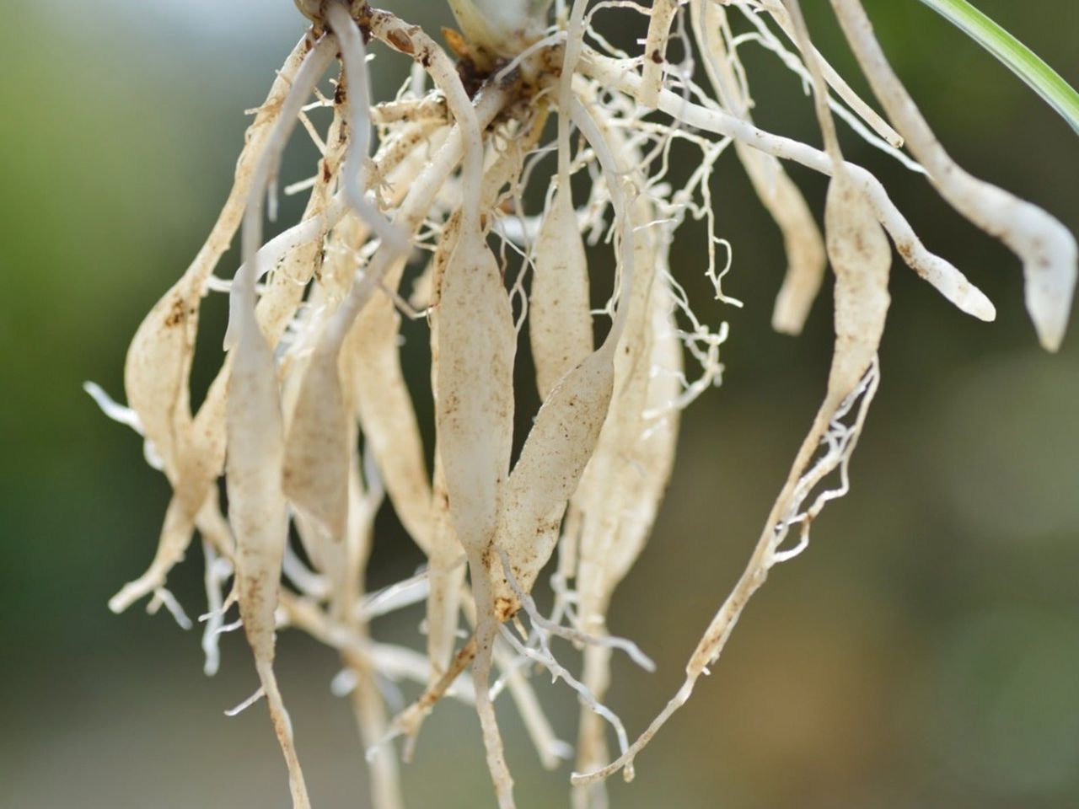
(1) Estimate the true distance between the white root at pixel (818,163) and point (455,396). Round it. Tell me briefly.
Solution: Straight-line distance, the white root at pixel (818,163) to point (455,396): 6 centimetres.
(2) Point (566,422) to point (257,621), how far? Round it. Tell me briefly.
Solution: Taking depth into account, point (566,422) and point (257,621) are 4 centimetres apart.
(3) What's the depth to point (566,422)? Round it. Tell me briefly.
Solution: The range from the camera to point (566,422) is 19 centimetres.
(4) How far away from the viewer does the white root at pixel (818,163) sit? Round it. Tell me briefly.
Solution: The depth of the white root at pixel (818,163) is 20 centimetres.
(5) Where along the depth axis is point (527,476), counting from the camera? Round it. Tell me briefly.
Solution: Point (527,476) has a depth from the camera of 19 centimetres.
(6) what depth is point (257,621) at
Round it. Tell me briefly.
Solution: The distance from the camera to point (257,621) is 18 centimetres.
